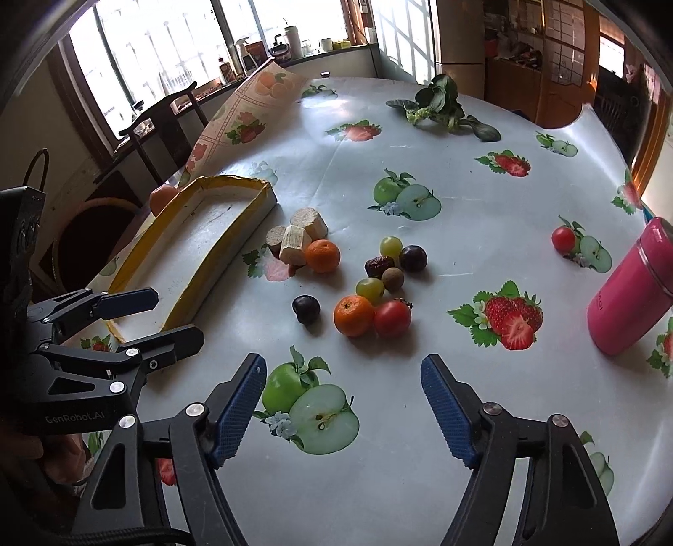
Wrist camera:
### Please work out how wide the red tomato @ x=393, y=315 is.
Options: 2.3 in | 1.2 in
1.2 in

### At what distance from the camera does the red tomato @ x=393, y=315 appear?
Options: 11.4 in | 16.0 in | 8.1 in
8.1 in

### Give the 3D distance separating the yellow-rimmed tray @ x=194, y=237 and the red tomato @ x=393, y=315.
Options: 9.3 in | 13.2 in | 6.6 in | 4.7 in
13.2 in

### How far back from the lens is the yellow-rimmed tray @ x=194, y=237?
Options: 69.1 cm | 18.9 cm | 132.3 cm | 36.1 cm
36.1 cm

